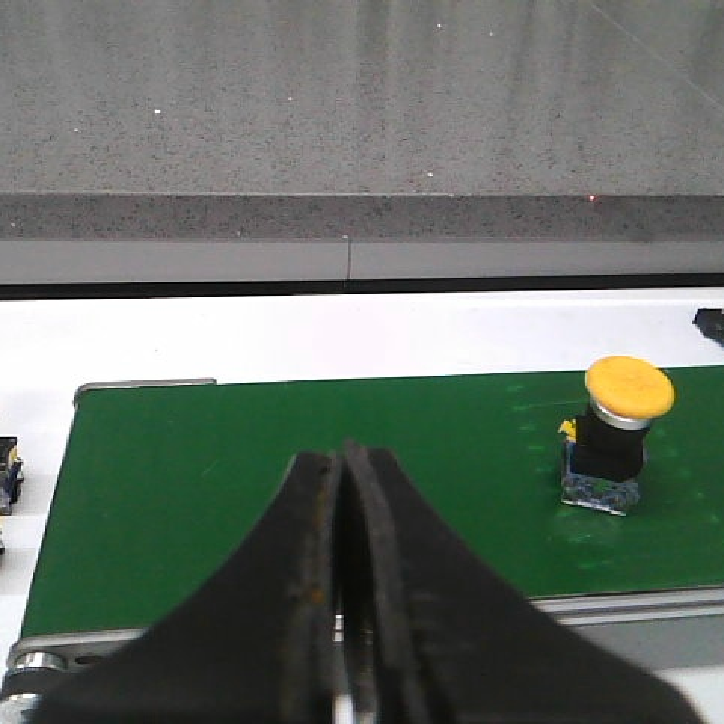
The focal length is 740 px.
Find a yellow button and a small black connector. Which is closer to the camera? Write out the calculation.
Yellow button: pixel (626, 385), depth ≈ 34.8 cm
Small black connector: pixel (714, 323), depth ≈ 59.5 cm
Comparison: 34.8 < 59.5
Closer to the camera: yellow button
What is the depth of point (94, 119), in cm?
63.7
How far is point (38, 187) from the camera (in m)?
0.54
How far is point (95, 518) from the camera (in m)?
0.35
